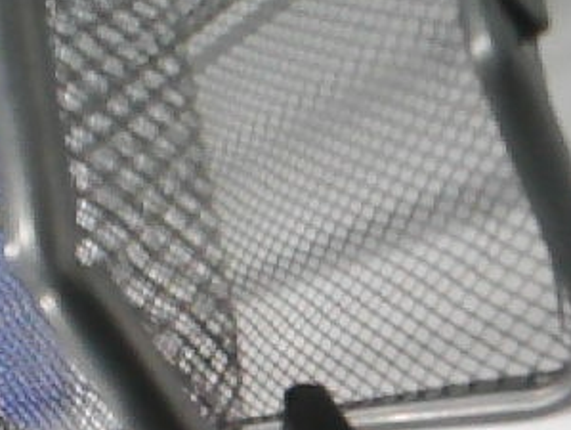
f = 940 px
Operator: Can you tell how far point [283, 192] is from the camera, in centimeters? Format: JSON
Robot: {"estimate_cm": 25.6}
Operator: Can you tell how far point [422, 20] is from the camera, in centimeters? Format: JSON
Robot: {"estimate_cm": 21.1}
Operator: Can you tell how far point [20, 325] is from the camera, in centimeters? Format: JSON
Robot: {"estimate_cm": 24.5}
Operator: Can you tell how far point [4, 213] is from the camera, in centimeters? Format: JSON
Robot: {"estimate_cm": 6.9}
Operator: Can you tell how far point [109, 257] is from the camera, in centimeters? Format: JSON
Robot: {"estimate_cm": 12.2}
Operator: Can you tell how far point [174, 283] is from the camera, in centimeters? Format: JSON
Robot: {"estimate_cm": 15.0}
